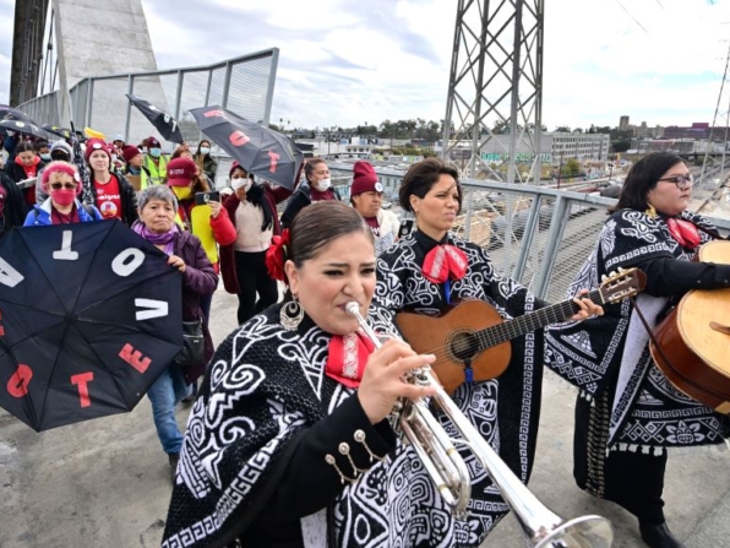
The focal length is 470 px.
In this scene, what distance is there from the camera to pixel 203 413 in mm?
1278

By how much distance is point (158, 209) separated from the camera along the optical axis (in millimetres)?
2907

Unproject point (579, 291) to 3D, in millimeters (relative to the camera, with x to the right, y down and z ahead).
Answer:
(1156, 92, 2487)

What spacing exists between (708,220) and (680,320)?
1010 millimetres

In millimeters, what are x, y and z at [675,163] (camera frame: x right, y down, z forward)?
(1495, -530, 2213)

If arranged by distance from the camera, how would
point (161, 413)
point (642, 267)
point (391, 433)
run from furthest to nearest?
point (161, 413), point (642, 267), point (391, 433)

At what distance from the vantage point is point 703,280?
1.99 m

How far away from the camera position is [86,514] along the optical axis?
2.56 meters

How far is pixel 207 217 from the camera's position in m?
3.95

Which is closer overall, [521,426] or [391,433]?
[391,433]

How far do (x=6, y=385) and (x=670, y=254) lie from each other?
3024 millimetres

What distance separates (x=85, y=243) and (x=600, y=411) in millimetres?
2730

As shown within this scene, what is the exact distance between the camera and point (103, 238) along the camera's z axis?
2.29m

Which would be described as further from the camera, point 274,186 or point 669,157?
point 274,186

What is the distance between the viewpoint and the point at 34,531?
2442mm

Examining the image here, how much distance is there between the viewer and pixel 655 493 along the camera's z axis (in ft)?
7.61

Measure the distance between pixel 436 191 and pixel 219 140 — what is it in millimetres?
2443

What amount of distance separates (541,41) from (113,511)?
17.3 meters

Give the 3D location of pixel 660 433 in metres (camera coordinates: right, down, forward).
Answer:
(1.44, 0.77, 2.23)

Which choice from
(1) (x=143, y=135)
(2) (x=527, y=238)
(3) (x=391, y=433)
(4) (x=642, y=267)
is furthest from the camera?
(1) (x=143, y=135)

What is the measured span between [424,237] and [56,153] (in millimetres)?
4776

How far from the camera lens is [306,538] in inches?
50.0

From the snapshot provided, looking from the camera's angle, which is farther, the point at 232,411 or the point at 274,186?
the point at 274,186
